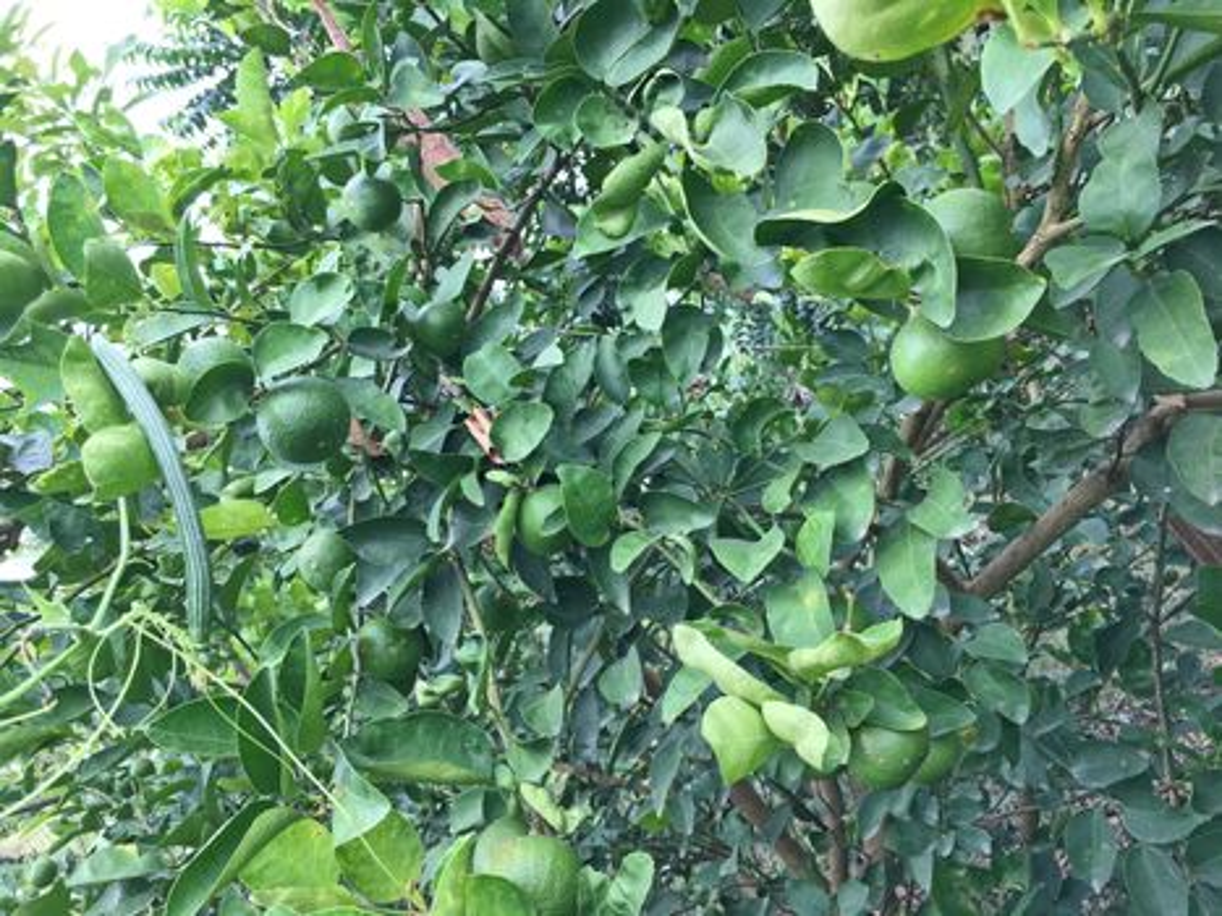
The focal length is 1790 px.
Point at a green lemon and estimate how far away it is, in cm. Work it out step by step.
Pixel: (940, 362)
Endpoints: (893, 357), (1000, 365)
Span in the image = sqrt((1000 - 893)^2 + (365 - 357)^2) = 107 px
True span ≈ 4.8 cm
Distance from the camera = focal length * true span / span in the image = 1790 * 4.8 / 107 = 80.3 cm
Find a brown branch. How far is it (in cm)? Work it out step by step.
Pixel: (1061, 187)
Endpoints: (1032, 265), (1084, 98)
Span in the image = sqrt((1084 - 1032)^2 + (265 - 98)^2) = 175 px
True span ≈ 8.1 cm
Distance from the camera = focal length * true span / span in the image = 1790 * 8.1 / 175 = 82.9 cm
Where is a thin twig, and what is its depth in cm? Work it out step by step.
Pixel: (1157, 647)
Endpoints: (1163, 503), (1168, 781)
Span in the image = sqrt((1168 - 1163)^2 + (781 - 503)^2) = 278 px
True span ≈ 17.7 cm
Distance from the camera = focal length * true span / span in the image = 1790 * 17.7 / 278 = 114.0 cm
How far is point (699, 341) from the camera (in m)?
0.920
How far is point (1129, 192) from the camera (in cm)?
76.8
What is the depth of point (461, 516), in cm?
93.0
